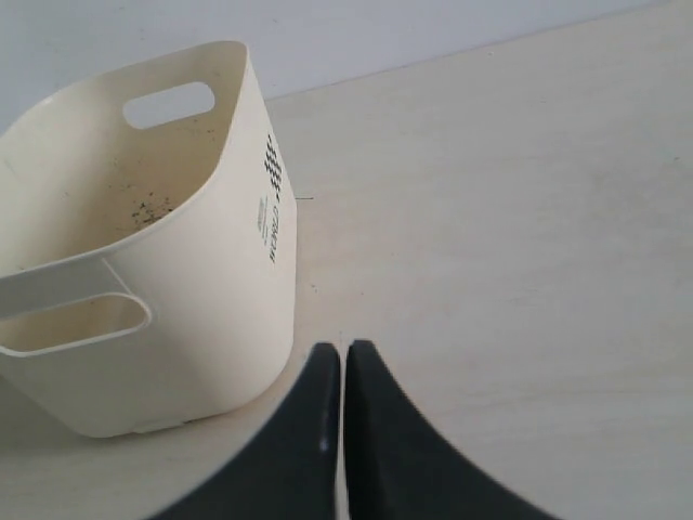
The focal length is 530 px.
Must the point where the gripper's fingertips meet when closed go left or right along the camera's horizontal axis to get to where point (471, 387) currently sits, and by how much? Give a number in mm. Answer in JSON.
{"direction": "right", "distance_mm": 69}

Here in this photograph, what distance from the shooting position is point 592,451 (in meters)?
0.25

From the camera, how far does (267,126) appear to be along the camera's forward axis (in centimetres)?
36.5

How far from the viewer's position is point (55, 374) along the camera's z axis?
0.27 metres

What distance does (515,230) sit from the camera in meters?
0.38

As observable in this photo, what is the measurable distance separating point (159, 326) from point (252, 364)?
0.07 metres

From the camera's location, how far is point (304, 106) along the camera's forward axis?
63.1 cm

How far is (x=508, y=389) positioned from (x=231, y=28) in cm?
50.2

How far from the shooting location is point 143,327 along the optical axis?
25.1cm

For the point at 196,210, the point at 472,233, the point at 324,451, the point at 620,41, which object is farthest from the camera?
the point at 620,41

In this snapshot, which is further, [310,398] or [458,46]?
[458,46]

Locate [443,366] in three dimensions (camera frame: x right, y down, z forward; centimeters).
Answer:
(5.6, 7.4, 30.5)

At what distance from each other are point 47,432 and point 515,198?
358 millimetres

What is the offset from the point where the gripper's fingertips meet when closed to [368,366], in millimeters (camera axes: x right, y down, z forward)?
(5, -7, -17)

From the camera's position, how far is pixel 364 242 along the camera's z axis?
0.41 meters

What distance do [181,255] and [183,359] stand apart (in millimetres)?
70

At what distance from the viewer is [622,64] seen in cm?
51.2

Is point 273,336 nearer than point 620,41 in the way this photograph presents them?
Yes

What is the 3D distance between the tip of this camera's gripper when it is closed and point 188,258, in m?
0.14

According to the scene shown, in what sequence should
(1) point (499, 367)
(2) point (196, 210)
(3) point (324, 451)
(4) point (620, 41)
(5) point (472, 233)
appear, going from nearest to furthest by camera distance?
(3) point (324, 451) < (2) point (196, 210) < (1) point (499, 367) < (5) point (472, 233) < (4) point (620, 41)

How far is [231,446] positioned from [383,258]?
0.536ft

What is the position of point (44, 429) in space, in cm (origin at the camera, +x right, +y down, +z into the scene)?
(-19.3, 12.4, 34.7)

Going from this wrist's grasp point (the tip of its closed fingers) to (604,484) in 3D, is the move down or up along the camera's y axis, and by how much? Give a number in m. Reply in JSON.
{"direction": "down", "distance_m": 0.077}

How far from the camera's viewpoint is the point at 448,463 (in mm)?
72

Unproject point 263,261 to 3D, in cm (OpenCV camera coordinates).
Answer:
(-4.5, 1.3, 29.4)

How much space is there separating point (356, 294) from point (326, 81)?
36.7 cm

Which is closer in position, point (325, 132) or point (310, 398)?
point (310, 398)
